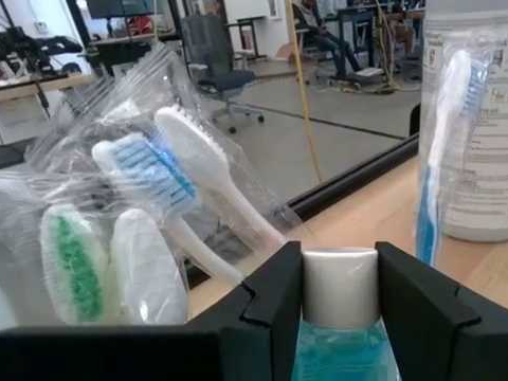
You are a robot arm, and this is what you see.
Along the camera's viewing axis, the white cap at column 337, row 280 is 9.2 cm out.
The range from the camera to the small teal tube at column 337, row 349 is 10.3 cm.
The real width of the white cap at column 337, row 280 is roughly 2.0 cm.
